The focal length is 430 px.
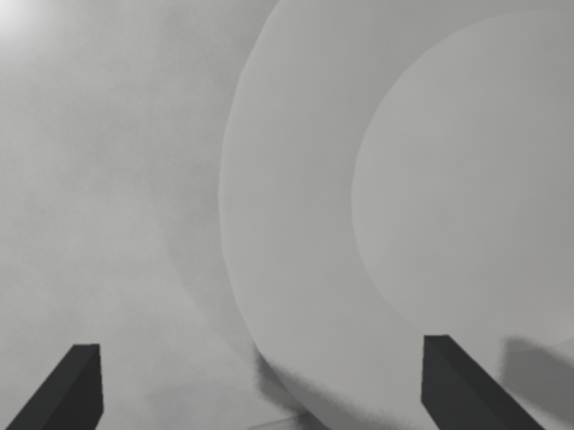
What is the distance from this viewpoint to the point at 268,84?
0.15 m

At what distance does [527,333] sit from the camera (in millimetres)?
196

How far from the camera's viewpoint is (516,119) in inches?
6.82

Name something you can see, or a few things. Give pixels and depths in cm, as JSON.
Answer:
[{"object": "plate", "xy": [451, 174], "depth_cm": 17.6}]

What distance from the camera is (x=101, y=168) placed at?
6.52 inches

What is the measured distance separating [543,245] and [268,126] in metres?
0.12

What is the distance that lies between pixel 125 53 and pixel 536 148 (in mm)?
163

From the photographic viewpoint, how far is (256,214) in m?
0.16

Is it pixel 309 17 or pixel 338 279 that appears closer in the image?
pixel 309 17

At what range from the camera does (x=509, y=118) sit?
0.567 ft

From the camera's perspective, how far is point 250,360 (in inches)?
7.51

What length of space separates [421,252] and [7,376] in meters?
0.18

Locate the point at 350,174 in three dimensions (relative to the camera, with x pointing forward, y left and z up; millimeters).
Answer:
(171, -25, 16)

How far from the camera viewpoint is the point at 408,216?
0.18m

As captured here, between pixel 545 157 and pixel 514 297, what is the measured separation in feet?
0.20

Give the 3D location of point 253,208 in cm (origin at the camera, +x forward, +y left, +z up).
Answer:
(15.9, 1.2, 0.2)

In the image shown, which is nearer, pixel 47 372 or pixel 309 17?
pixel 309 17
